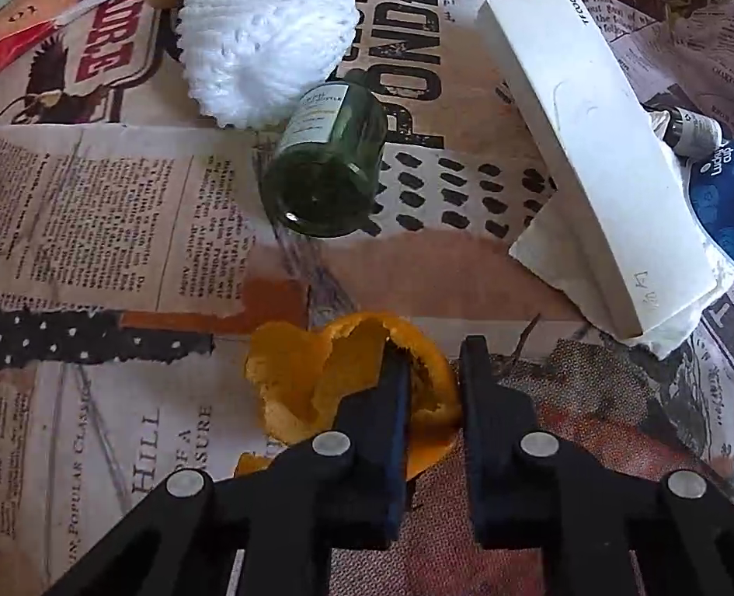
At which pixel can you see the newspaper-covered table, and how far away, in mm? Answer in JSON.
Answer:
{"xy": [72, 214], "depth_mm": 184}

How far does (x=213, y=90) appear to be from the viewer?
17.6cm

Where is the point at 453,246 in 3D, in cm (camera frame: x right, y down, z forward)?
(3.5, -2.1, 19.0)

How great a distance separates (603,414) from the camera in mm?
165

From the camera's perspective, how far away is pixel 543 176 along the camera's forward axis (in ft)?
0.68

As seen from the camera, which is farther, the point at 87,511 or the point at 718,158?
the point at 718,158

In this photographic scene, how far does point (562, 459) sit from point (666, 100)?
0.28 m

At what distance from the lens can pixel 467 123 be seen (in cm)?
21.7

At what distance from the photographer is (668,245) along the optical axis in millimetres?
166

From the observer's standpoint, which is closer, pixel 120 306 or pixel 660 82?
pixel 120 306

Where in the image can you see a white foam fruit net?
[266,40]

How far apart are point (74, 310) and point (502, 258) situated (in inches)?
6.98

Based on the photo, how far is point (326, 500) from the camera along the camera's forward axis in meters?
0.07

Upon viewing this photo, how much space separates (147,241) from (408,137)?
12.6 centimetres

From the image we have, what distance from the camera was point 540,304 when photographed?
0.18 m

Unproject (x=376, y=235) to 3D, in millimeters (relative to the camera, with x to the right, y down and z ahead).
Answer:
(4, -25, 189)

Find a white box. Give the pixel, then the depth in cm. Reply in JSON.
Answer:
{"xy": [600, 160], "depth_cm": 16.4}

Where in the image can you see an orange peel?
(321,385)

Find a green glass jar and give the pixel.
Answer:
(331,160)

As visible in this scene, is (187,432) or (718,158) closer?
(187,432)

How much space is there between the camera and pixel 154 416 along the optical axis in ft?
0.51

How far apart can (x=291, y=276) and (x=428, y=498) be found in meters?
0.09
